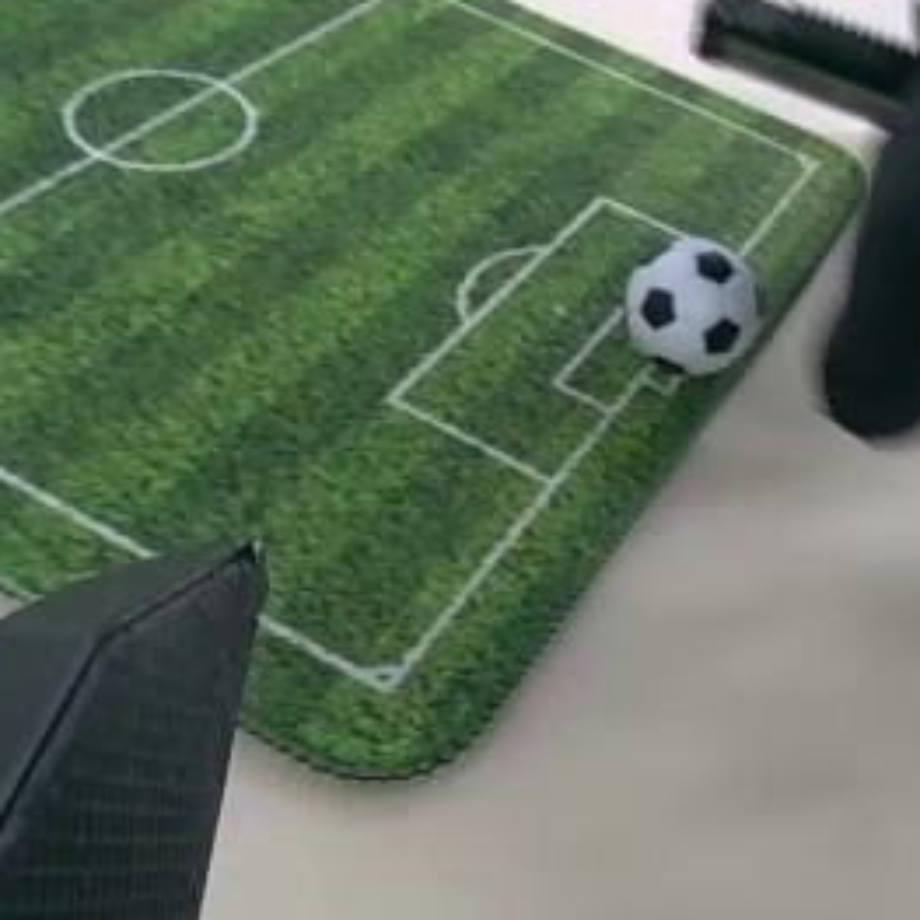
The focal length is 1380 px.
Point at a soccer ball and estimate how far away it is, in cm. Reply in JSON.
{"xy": [690, 309], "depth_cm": 22.2}
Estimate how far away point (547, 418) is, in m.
0.217
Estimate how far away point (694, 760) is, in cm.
17.9
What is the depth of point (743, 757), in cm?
18.1
